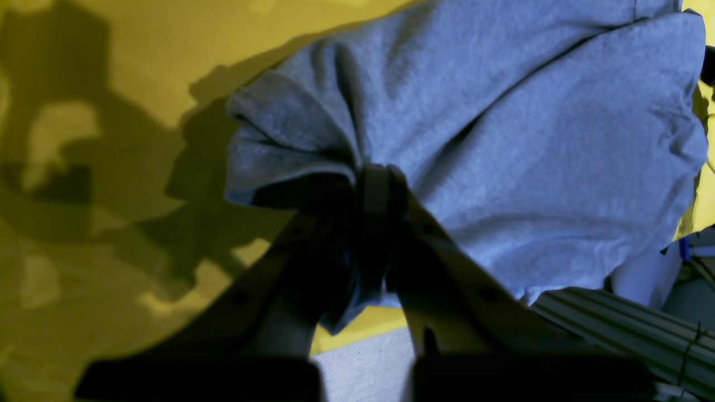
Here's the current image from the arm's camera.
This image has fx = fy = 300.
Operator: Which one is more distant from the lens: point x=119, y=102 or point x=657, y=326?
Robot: point x=657, y=326
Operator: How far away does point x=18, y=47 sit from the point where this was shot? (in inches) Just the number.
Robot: 5.1
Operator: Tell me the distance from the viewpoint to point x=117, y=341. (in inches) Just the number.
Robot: 6.5
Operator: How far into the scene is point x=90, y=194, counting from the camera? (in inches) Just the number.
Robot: 5.9
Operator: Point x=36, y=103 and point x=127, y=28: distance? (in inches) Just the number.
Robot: 2.1
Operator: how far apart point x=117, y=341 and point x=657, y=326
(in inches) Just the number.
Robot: 22.8
